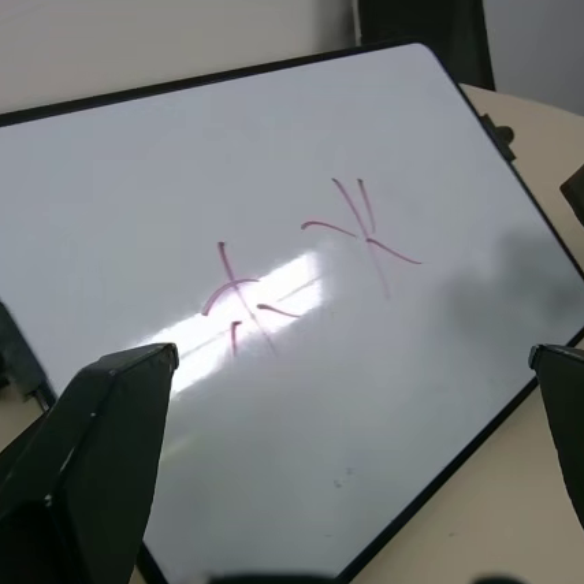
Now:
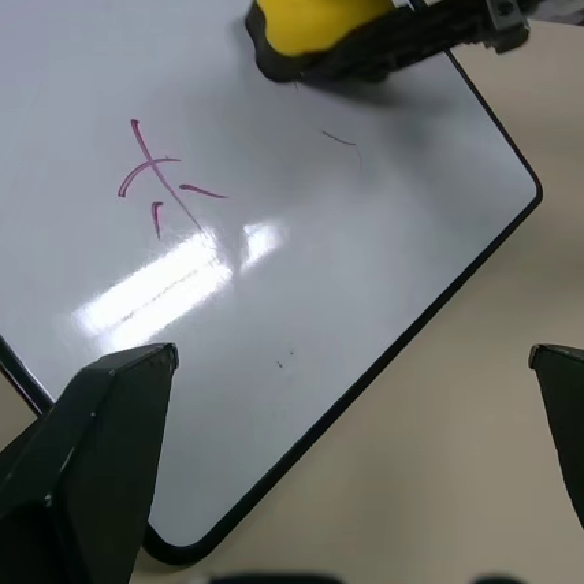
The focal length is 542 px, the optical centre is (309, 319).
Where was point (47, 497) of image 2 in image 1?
on the gripper
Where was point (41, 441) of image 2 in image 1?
on the gripper
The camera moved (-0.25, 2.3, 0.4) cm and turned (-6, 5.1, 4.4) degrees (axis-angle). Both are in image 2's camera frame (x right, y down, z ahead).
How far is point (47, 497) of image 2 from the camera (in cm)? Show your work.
Match in image 1: it moves with the camera, so can't triangulate
Depth by eye ≈ 5.8 cm
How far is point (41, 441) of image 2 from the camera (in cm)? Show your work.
Match in image 1: it moves with the camera, so can't triangulate
Depth by eye ≈ 6.4 cm
